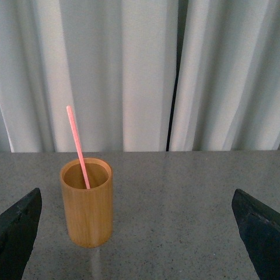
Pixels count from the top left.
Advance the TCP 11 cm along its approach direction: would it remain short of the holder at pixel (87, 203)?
yes

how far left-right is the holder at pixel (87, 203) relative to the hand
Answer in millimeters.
47 mm to the left

